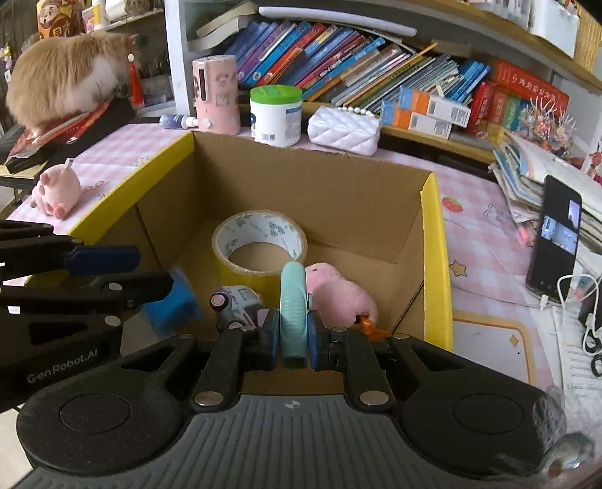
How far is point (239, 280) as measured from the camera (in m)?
0.234

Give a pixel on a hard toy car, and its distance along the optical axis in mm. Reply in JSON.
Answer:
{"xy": [234, 303], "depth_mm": 206}

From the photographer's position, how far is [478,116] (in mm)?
451

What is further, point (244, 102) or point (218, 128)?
point (244, 102)

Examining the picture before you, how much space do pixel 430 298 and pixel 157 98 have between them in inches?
34.95

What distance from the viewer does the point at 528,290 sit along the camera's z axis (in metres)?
0.265

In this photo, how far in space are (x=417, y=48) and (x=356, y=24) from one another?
0.132 meters

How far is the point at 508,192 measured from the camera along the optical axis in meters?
0.327

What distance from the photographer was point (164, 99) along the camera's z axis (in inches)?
27.74

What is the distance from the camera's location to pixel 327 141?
1.536ft

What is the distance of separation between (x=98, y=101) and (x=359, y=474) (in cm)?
89.0

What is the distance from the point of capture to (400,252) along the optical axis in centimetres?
27.9

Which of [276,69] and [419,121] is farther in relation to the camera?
[276,69]

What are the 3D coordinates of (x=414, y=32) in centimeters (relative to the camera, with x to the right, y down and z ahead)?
(24.4, -42.7, 39.0)

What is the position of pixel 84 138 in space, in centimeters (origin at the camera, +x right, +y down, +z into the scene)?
(-50.7, -27.4, 51.7)

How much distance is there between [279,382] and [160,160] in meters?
0.217

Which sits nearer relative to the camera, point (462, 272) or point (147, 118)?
point (462, 272)

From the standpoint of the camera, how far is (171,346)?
7.9 centimetres
